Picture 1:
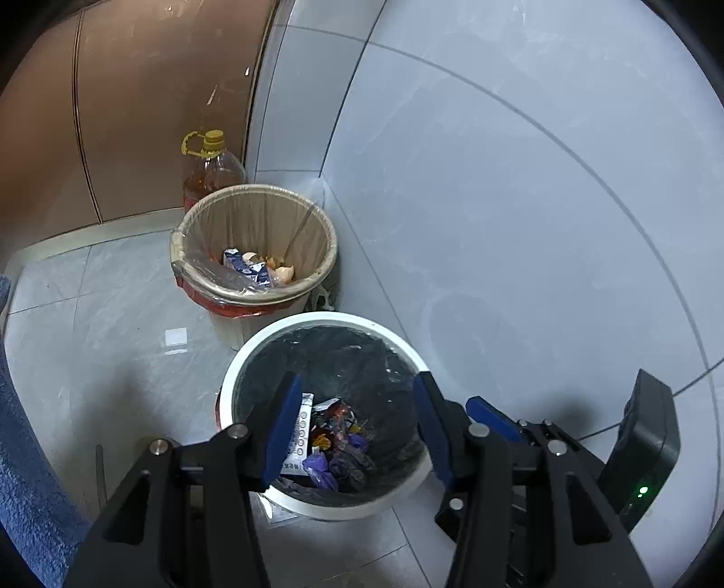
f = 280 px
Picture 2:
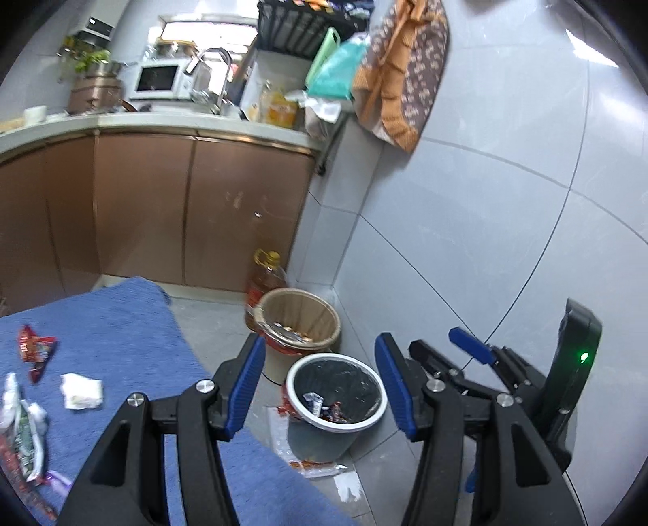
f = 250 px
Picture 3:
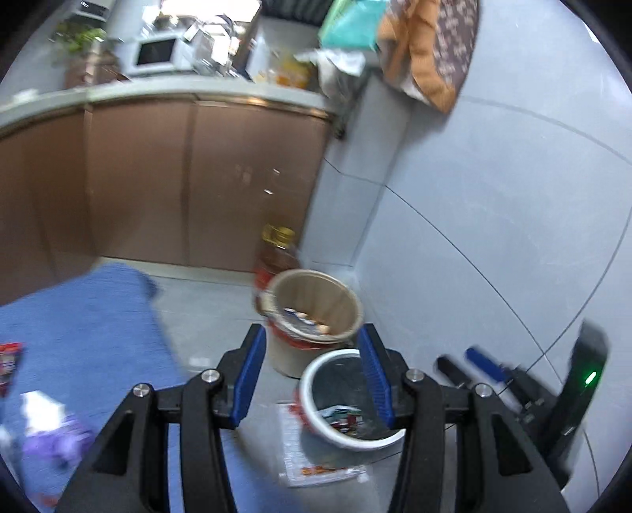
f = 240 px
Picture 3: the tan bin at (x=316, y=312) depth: 85.4 cm.
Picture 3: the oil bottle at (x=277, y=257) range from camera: 85.4 cm.
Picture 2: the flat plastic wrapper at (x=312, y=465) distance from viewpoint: 56.5 cm.
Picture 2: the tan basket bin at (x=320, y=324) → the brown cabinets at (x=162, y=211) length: 75.7 cm.
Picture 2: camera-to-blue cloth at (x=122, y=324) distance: 32.6 cm.
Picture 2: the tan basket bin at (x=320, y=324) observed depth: 91.3 cm.
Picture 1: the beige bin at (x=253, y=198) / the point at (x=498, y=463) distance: 57.0 cm.
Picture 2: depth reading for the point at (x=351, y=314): 81.8 cm.
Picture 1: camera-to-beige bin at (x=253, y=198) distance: 50.4 cm.
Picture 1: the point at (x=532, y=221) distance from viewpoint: 19.2 cm.
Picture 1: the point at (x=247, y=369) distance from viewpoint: 29.4 cm.
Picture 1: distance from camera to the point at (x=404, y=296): 37.8 cm.
